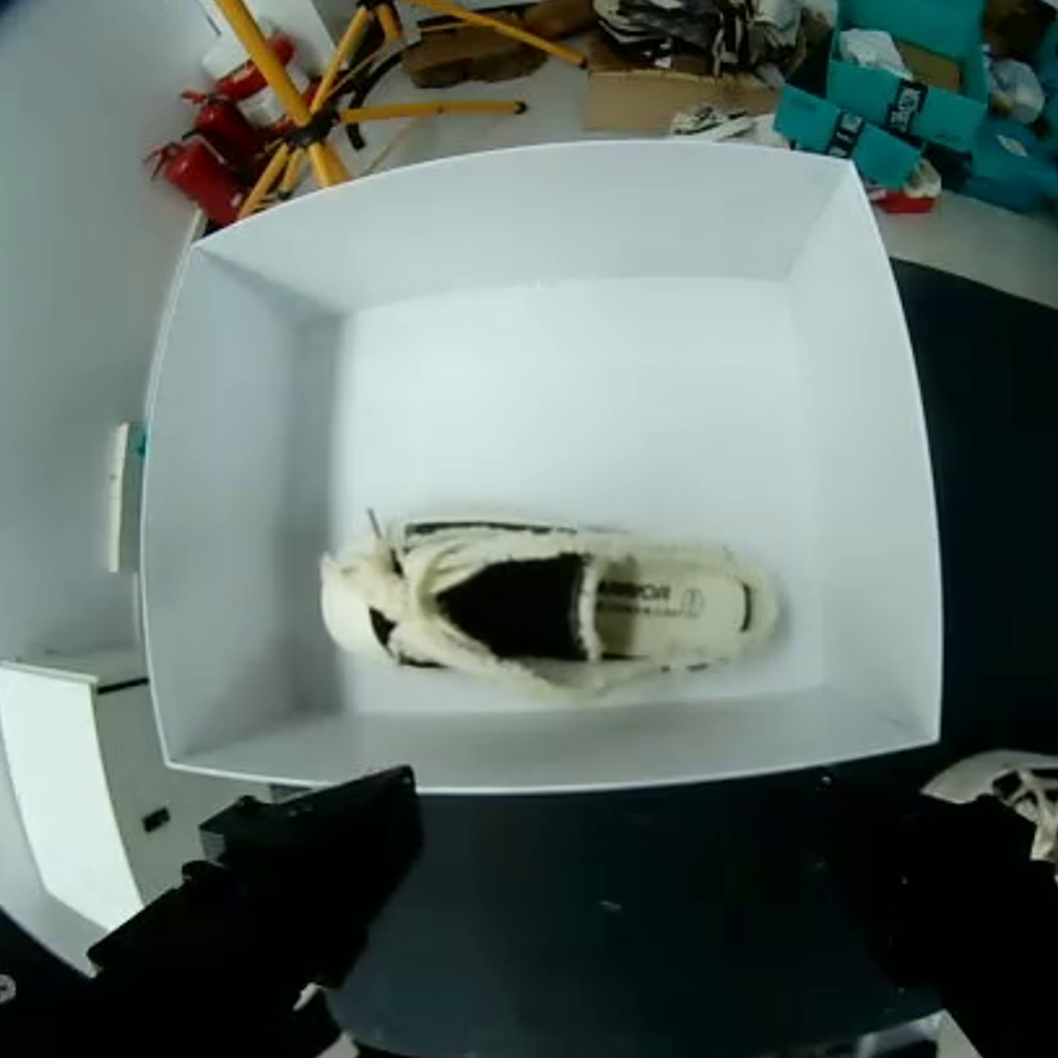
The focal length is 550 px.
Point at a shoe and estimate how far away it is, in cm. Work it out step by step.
Pixel: (554, 612)
Edge pixels: (540, 695), (553, 530)
Size in pixels = sqrt((553 - 540)**2 + (695 - 530)**2) = 166 px
Actual size ~ 8.3 cm
Depth = focal length * actual size / size in pixels = 550 * 8.3 / 166 = 27.5 cm
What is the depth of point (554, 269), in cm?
32.3
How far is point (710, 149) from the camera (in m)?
0.204
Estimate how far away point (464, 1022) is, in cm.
34.8
